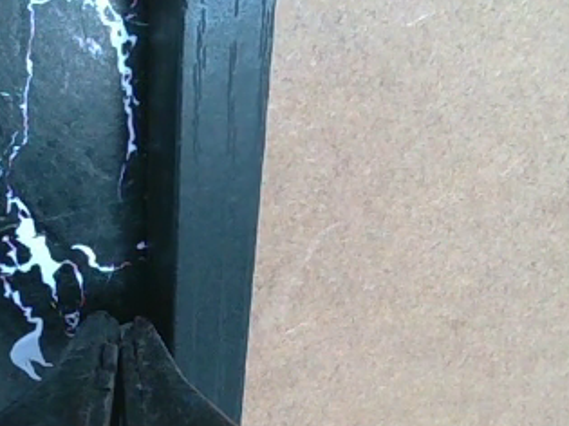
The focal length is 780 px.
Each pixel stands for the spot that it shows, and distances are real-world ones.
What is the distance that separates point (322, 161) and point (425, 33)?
2.8 cm

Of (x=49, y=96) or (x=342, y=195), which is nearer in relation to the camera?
(x=49, y=96)

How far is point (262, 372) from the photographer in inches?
6.38

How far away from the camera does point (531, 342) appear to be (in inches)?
7.63

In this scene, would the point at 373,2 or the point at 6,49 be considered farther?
the point at 373,2

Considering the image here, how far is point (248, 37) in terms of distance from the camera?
12.5cm

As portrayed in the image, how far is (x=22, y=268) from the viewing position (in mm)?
131

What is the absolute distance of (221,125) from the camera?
5.11 inches

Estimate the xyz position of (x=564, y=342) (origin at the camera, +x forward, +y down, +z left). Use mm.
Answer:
(199, 31, -64)

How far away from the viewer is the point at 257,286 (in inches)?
5.95

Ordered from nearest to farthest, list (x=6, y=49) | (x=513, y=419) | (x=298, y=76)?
(x=6, y=49)
(x=298, y=76)
(x=513, y=419)

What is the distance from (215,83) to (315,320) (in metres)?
0.058

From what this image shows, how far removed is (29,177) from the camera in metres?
0.125

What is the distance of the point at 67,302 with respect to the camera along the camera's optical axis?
13.9 cm

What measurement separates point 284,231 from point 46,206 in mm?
45

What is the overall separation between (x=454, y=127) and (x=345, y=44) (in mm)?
30

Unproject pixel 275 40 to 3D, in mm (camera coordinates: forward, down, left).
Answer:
(130, -28, 2)

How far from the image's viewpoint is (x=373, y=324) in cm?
16.9

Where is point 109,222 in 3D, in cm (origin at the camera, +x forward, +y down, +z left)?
(13.6, 0.2, 3.1)

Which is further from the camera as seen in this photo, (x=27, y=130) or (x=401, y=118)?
(x=401, y=118)

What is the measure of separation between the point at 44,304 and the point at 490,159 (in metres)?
0.090

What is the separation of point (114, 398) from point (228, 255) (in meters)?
0.045

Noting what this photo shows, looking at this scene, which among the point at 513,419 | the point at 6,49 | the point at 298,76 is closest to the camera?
the point at 6,49
